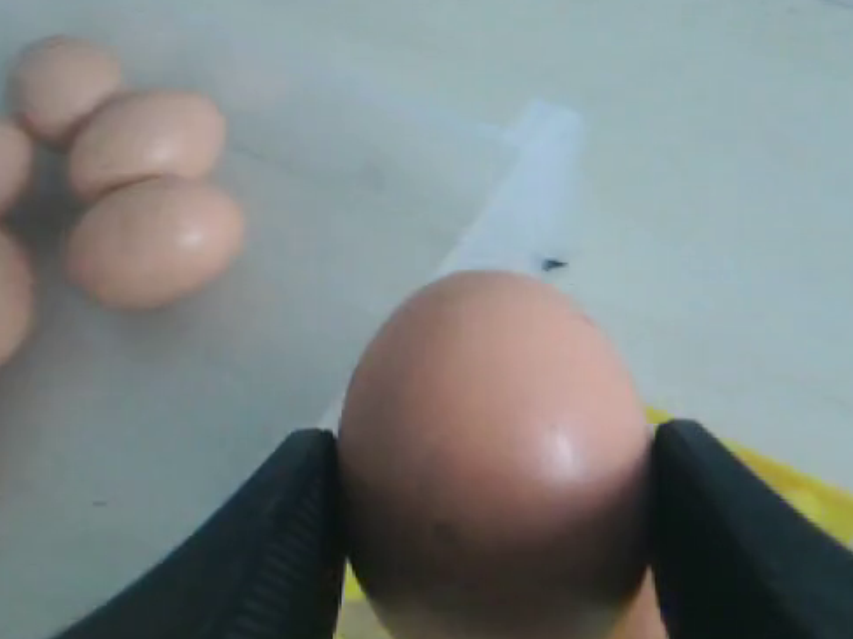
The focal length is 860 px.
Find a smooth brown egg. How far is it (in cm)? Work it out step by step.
Position in the image: (62, 77)
Edge pixels: (23, 122), (94, 42)
Size in the image = √((94 - 23)² + (122 - 42)²) = 107 px
Real size ≈ 4.0 cm
Depth = focal length × real size / size in the image = 860 × 4.0 / 107 = 32.1 cm
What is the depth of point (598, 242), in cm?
32.6
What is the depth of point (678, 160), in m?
0.349
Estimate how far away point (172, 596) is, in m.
0.077
